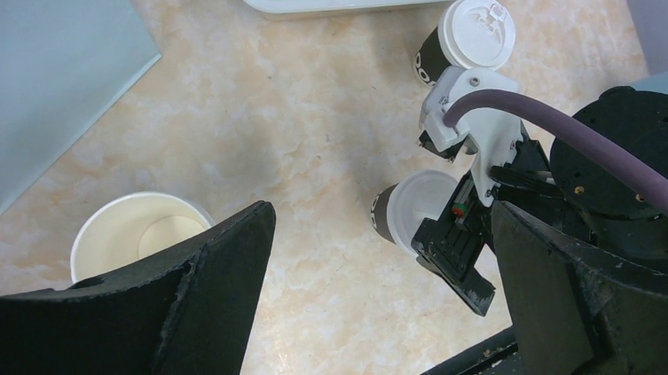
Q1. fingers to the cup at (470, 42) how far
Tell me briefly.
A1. It's 12.5 in.

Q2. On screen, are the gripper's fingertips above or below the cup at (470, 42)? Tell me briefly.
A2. In the picture, the gripper's fingertips are below the cup at (470, 42).

